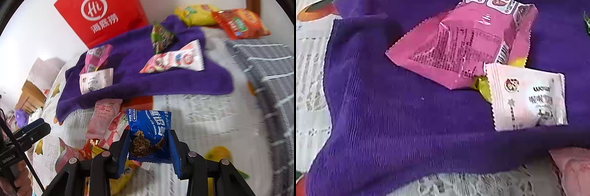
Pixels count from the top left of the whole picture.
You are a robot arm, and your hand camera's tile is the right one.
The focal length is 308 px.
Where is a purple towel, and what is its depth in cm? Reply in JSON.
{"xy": [395, 106], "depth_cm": 20.9}
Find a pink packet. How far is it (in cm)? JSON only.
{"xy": [464, 41], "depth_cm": 23.0}
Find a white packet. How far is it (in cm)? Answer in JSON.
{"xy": [528, 99], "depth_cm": 20.7}
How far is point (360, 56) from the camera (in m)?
0.214
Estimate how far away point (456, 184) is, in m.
0.207
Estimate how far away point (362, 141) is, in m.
0.173
